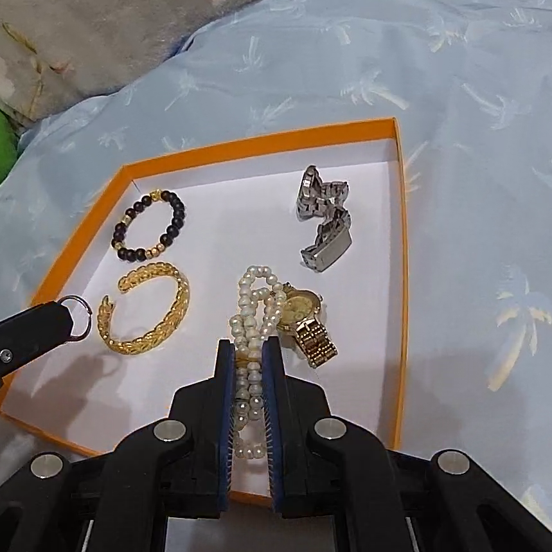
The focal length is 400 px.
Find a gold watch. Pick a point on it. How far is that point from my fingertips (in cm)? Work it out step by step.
Where the fingertips would meet: at (252, 365), depth: about 12.9 cm
Gold watch: at (298, 322), depth: about 16.4 cm
Forward = object depth - fingertip depth = 16.4 - 12.9 = 3.5 cm
Right of the fingertips: about 1.9 cm
Down from the fingertips: about -0.8 cm
Straight-line distance = sqrt(forward^2 + right^2 + down^2) = sqrt(3.5^2 + 1.9^2 + (-0.8)^2) = 4.1 cm
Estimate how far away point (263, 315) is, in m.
0.148
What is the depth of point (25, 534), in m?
0.043
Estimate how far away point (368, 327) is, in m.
0.166
